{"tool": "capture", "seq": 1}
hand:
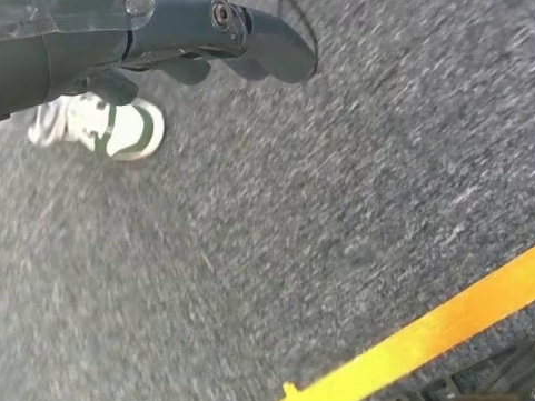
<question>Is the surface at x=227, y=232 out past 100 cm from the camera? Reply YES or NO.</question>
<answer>NO</answer>
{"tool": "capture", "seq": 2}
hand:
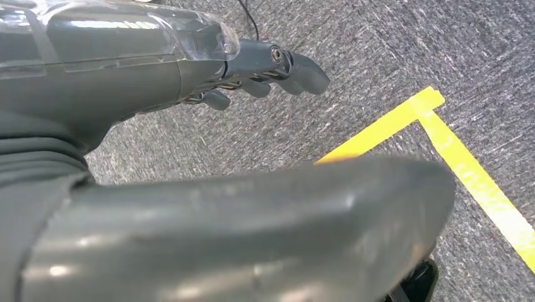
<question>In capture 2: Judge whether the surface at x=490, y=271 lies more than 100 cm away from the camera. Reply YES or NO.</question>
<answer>NO</answer>
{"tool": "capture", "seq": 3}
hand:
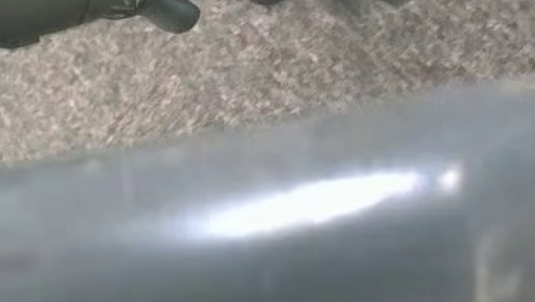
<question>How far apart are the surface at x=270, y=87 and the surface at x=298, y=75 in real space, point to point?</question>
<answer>3.2 cm</answer>
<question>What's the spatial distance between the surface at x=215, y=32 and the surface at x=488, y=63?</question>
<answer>26.6 cm</answer>
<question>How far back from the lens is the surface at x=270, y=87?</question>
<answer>58.6 cm</answer>
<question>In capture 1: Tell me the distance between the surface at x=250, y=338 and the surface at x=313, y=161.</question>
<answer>21.2 cm</answer>
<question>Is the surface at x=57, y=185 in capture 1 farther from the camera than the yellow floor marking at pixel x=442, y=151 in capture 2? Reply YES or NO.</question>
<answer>YES</answer>
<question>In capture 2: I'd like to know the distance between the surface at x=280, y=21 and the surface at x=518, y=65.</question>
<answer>41.1 cm</answer>
